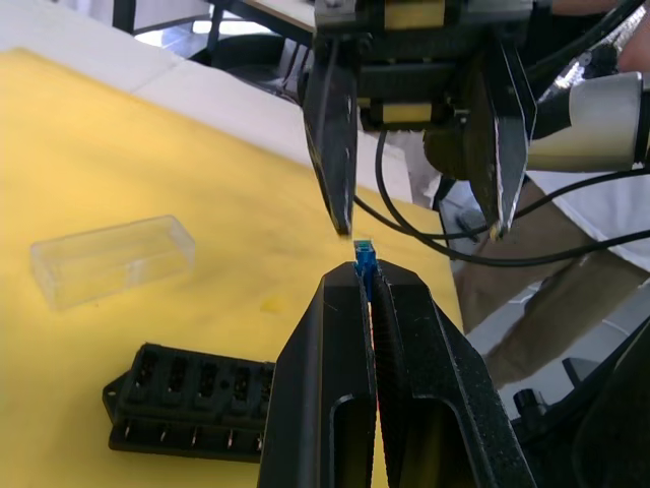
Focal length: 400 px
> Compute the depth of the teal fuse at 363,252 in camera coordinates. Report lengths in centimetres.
The camera is 9.4 cm from the teal fuse at 363,252.
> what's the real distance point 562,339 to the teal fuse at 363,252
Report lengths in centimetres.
Around 101.6 cm.
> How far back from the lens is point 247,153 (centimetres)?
45.2 cm, roughly.
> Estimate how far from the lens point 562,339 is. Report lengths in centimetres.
Estimated at 92.5 cm.
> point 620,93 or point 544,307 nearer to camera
That's point 620,93.
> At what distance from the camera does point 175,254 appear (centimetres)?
Point 175,254 sits about 28.7 cm away.
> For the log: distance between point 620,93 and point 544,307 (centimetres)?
My estimate is 78.3 cm.
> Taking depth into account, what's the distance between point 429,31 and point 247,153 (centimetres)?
~35.0 cm
